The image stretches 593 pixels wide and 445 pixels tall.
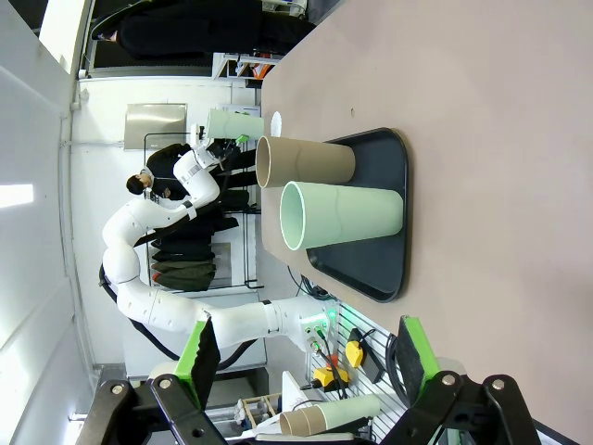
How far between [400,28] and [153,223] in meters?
0.887

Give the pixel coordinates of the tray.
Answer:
[385,240]

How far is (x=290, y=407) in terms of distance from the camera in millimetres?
1209

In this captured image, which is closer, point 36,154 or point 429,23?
point 429,23

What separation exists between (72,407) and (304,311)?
355.8cm

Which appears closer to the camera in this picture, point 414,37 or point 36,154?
point 414,37

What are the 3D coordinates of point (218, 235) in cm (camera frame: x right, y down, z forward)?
(-104.9, 2.6, 428.0)

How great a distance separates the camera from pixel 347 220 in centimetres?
41.2

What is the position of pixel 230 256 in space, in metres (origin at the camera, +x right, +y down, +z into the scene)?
(-0.910, 0.308, 4.379)

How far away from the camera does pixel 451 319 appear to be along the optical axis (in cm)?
37.5

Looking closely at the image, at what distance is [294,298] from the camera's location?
1.027m

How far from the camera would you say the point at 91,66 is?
3.279 metres

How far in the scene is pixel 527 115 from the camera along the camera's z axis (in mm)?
262

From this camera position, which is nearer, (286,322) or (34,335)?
(286,322)

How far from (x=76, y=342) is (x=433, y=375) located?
442.4 centimetres

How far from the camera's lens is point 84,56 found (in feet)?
10.571

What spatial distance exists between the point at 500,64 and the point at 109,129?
14.089ft

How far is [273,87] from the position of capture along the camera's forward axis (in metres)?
0.955
